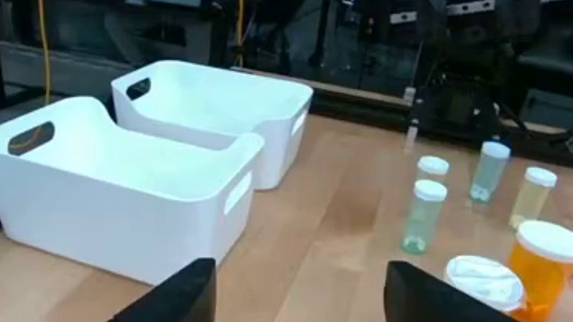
The approach-axis offset between the TCP and the white cap near x=546, y=238 is 222 millimetres.
Laterally, the white cap near x=546, y=238 lies away from the gripper tips by 192 millimetres to the right.
